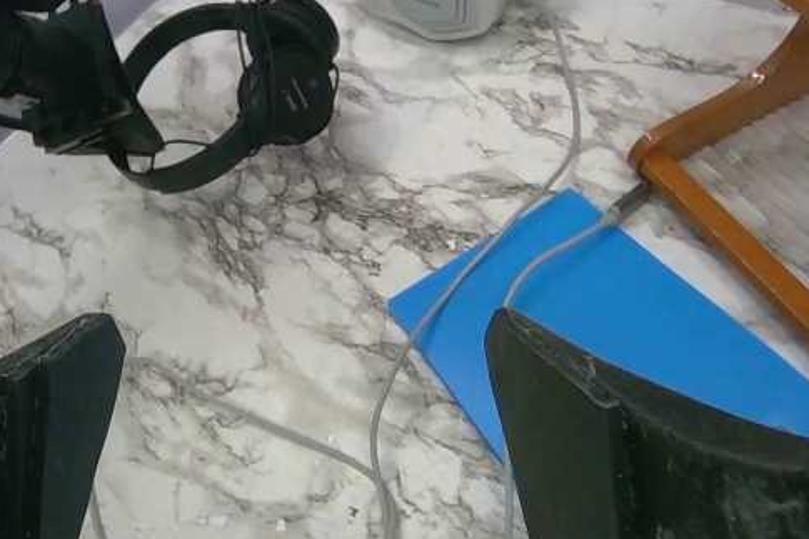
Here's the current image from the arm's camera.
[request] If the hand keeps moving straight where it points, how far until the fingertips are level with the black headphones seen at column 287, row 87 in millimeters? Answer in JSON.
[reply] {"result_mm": 290}
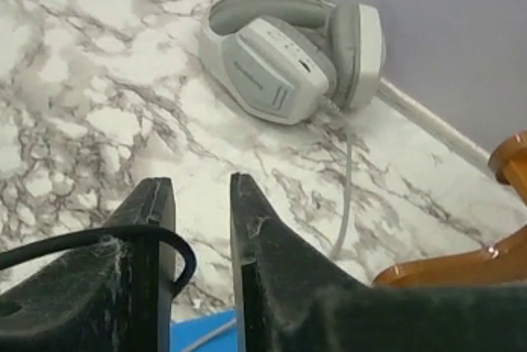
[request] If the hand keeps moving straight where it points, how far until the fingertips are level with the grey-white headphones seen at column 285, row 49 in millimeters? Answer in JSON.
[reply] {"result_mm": 308}
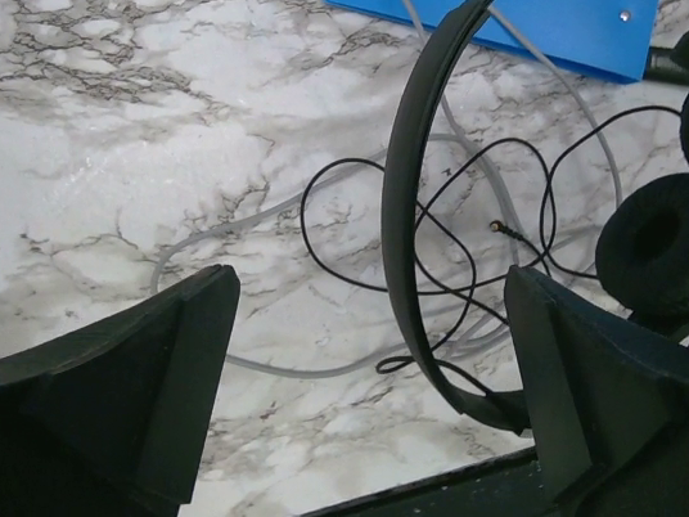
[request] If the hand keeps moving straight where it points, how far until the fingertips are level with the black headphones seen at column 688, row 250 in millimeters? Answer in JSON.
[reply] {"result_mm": 40}
